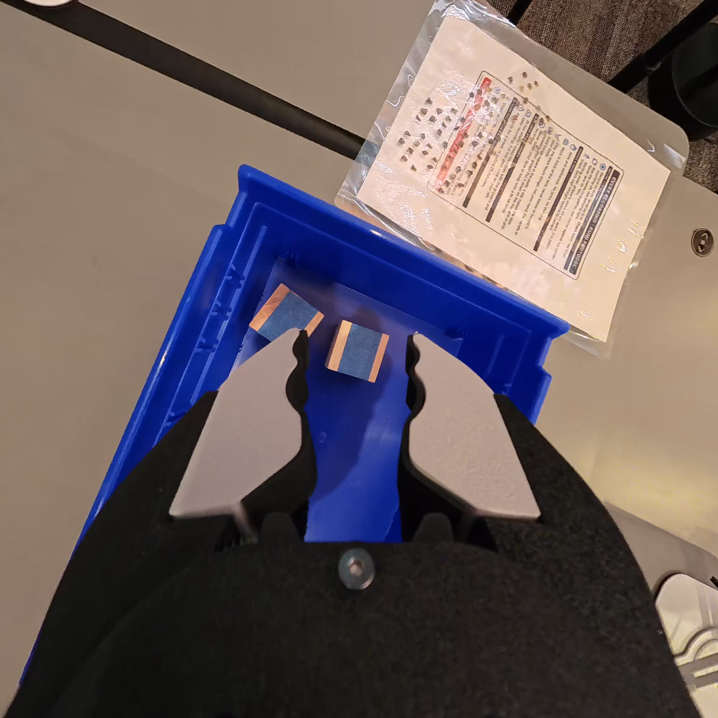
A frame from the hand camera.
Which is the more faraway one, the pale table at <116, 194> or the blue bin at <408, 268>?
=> pale table
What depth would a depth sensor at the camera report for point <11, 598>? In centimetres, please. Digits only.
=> 23.1
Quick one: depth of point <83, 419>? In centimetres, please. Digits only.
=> 23.5
